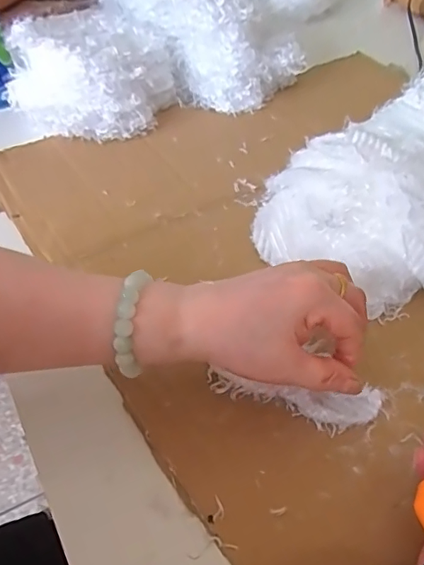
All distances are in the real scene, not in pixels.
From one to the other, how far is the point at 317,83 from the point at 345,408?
0.499 m

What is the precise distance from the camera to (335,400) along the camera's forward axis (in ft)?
1.071

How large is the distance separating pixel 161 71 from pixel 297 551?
54.3cm

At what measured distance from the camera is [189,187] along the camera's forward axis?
52.9cm

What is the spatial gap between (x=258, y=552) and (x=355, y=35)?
0.951 m

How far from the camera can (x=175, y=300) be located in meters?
0.295

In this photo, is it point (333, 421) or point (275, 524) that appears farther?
point (333, 421)

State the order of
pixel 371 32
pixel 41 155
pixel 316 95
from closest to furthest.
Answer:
1. pixel 41 155
2. pixel 316 95
3. pixel 371 32

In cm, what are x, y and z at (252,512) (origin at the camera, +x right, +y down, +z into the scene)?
(2.4, 13.8, 28.0)

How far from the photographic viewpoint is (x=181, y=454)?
0.315m

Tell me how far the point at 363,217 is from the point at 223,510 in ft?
0.834

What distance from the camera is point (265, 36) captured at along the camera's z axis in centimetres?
66.9

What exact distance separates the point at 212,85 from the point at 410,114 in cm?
24.5

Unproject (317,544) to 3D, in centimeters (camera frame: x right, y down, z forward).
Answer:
(6.1, 15.2, 26.3)

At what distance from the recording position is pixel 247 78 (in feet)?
2.069

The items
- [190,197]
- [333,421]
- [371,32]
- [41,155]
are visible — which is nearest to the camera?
[333,421]

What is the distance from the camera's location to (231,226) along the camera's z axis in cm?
47.6

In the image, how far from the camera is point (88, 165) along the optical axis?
562mm

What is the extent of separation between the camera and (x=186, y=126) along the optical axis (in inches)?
24.51

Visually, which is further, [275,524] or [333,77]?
[333,77]

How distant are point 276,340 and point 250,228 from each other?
0.204 m

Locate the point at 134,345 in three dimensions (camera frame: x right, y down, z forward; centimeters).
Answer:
(-4.1, 3.8, 28.9)

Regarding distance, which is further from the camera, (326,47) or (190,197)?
(326,47)
